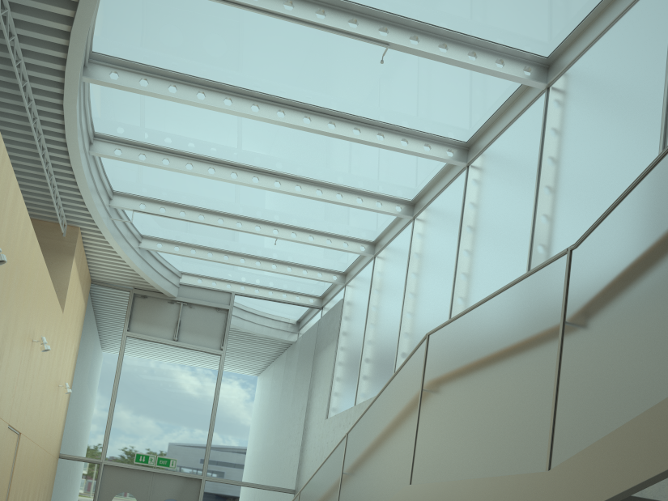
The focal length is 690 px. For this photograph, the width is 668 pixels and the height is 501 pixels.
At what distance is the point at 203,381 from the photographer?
1399 centimetres

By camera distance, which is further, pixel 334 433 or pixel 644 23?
pixel 334 433

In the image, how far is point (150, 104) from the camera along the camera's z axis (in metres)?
8.88

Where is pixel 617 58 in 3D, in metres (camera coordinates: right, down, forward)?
(2.36, -1.52, 6.46)

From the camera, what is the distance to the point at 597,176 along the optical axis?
6171 mm

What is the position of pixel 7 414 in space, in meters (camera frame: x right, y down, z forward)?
(-3.65, 1.78, 7.51)

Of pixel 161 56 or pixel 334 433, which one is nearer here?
pixel 161 56

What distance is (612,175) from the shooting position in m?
5.96

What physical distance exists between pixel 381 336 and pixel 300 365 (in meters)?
4.37

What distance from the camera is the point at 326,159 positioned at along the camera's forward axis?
384 inches

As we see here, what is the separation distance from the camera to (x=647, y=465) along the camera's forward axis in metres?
2.23

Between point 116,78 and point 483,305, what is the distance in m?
5.99

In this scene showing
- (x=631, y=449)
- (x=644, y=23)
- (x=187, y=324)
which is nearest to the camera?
(x=631, y=449)

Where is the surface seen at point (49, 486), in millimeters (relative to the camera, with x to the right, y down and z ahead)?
(-5186, 4138, 11856)

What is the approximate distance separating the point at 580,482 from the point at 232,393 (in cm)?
1210

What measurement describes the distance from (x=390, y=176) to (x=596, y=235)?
23.2 feet

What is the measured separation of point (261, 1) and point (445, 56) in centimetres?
175

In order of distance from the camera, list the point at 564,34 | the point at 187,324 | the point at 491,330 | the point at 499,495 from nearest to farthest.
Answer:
the point at 499,495
the point at 491,330
the point at 564,34
the point at 187,324

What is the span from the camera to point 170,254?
44.9ft

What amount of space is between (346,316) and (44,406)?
5554 mm

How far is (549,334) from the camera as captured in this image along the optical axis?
313 cm

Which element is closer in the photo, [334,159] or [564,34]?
[564,34]

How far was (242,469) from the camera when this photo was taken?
13545 mm
